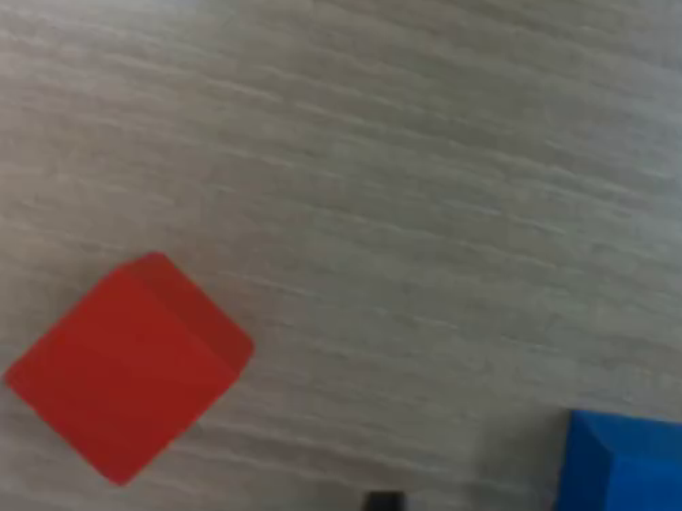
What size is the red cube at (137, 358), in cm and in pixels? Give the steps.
True size ≈ 3.3 cm
Opposite edges: (61, 435), (203, 293)
Apparent size = sqrt((203 - 61)^2 + (435 - 293)^2) = 201 px
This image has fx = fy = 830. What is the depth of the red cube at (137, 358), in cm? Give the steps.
Distance = focal length * true size / apparent size = 830 * 3.3 / 201 = 13.6 cm
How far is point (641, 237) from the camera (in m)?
0.16
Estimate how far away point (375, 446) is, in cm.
16.1
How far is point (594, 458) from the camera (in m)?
0.15
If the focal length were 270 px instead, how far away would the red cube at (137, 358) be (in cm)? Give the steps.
Distance = focal length * true size / apparent size = 270 * 3.3 / 201 = 4.4 cm
